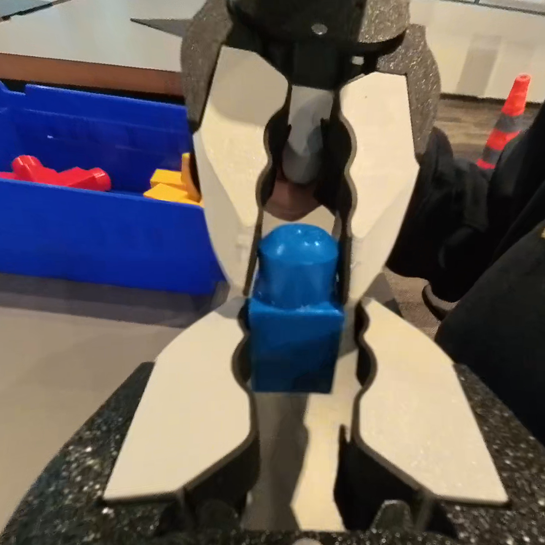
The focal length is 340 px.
how far apart the surface at column 404, row 19 and the surface at column 163, row 312
Use inches.
=> About 10.6 inches.
Which of the two, the surface at column 355, row 388 or the surface at column 353, row 98, is further from the camera?
=> The surface at column 355, row 388.
How far off is the surface at column 229, row 408 from whoever took this picture, in inches?
=> About 3.0 inches.
